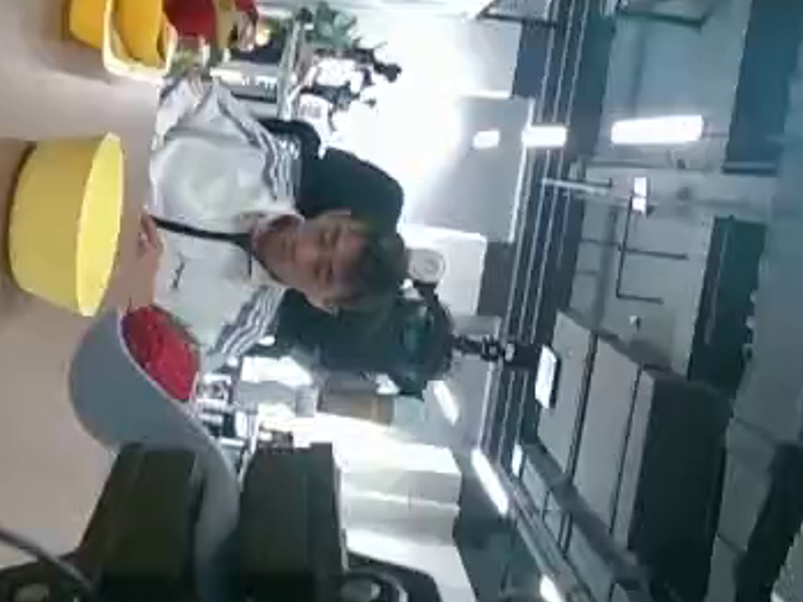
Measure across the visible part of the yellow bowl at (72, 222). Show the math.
True span ≈ 10.1 cm
Opposite edges: (56, 304), (72, 139)
Span in pixels = sqrt((72 - 56)^2 + (304 - 139)^2) = 166 px
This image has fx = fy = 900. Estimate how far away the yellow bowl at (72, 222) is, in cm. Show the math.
Depth = focal length * true span / span in pixels = 900 * 10.1 / 166 = 54.8 cm
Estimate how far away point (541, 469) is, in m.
6.46
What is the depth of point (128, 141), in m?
0.85
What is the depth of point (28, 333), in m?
0.61
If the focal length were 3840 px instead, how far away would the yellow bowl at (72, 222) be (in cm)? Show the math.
Depth = focal length * true span / span in pixels = 3840 * 10.1 / 166 = 233.6 cm
